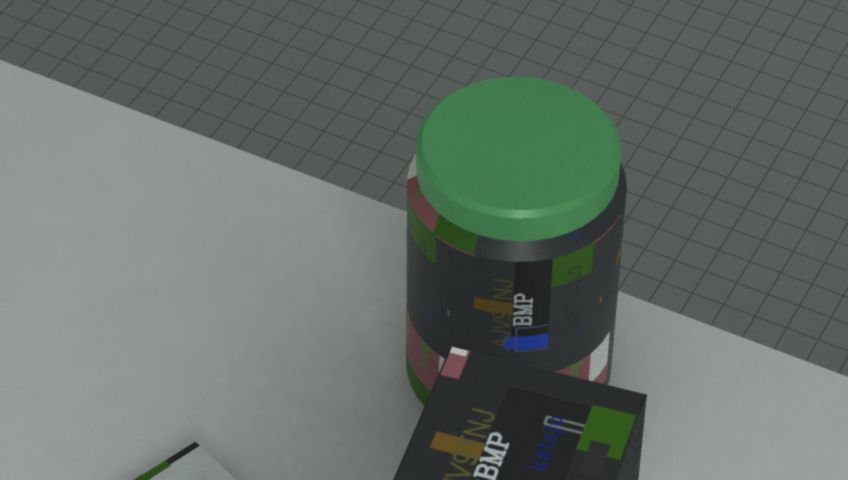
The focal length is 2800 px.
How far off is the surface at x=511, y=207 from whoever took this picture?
94.8 centimeters from the camera.

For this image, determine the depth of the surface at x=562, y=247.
It's 96.0 centimeters away.

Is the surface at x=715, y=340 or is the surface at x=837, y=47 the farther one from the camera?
The surface at x=837, y=47, I'd say.

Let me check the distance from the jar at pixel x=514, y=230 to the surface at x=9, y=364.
Straight line: 22.1 centimeters.

